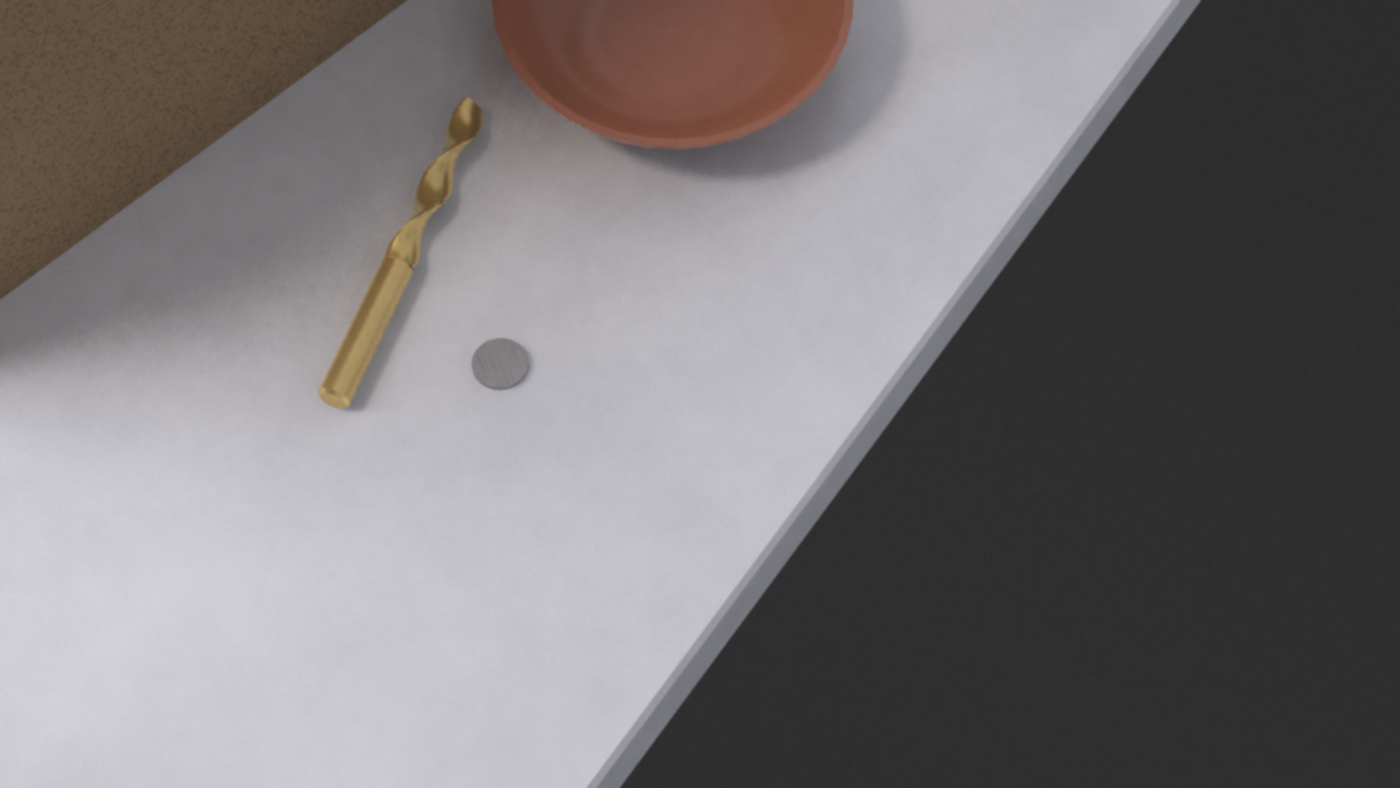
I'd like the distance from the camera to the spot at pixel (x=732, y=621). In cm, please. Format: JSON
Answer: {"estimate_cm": 91.1}
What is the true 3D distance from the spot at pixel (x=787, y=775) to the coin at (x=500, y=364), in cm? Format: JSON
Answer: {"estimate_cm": 92.0}
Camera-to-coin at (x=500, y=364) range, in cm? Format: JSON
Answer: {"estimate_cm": 93.2}
